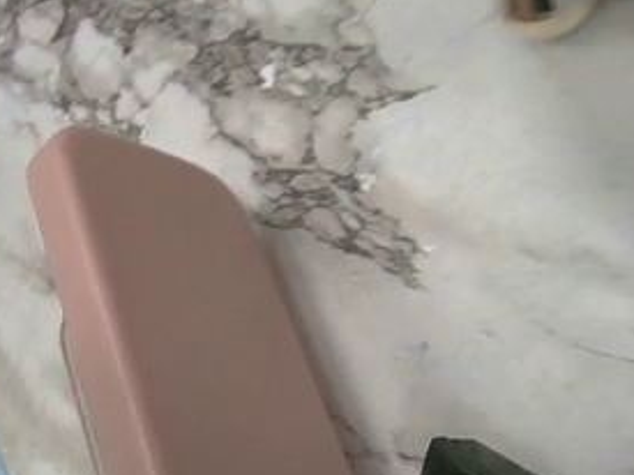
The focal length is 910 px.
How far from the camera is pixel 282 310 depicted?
247 mm

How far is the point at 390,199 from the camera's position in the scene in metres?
0.266

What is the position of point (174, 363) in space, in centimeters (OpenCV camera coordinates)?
(-3.2, 2.8, 19.9)

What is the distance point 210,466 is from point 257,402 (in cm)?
2.8

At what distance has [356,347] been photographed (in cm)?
25.8

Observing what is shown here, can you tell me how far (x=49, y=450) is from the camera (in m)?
0.303

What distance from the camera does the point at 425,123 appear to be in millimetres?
268

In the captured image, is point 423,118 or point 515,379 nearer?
point 515,379

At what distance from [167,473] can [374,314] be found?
9.7 cm

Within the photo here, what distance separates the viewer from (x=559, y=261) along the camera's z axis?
23.7cm

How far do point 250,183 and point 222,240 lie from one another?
0.170 feet

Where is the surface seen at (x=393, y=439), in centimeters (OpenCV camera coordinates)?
(2.0, 5.4, 24.4)

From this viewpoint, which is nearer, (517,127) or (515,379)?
(515,379)

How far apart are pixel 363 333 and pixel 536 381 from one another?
50mm

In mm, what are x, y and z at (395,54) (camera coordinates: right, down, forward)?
(22, -53, 280)

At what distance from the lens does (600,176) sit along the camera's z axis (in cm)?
23.9

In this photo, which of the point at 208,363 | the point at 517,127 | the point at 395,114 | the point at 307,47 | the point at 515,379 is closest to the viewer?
the point at 208,363

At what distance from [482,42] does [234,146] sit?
8.3 cm

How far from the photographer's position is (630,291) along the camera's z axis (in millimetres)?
227

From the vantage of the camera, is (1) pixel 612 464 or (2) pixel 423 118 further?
(2) pixel 423 118

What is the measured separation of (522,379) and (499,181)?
5.4 cm

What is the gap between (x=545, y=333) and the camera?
234mm

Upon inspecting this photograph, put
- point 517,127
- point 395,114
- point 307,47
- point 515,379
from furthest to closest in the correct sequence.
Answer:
point 307,47, point 395,114, point 517,127, point 515,379
